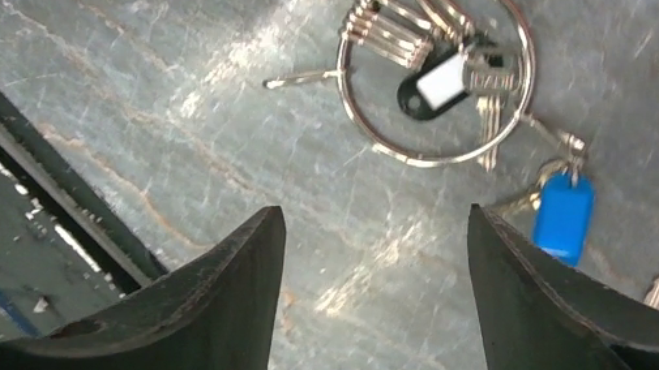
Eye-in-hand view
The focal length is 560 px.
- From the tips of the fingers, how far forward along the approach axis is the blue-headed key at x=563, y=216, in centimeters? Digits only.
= 5.1
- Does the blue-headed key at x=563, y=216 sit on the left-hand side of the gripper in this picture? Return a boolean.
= False
